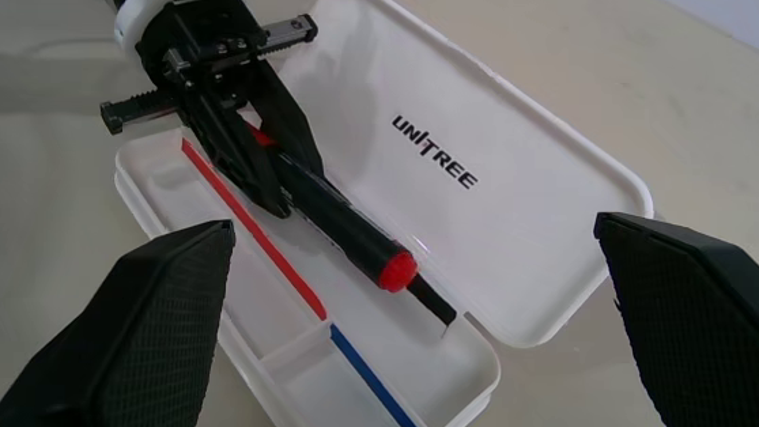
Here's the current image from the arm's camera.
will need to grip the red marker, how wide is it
0.018 m

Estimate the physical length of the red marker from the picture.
0.090 m

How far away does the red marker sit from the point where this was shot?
0.243 m

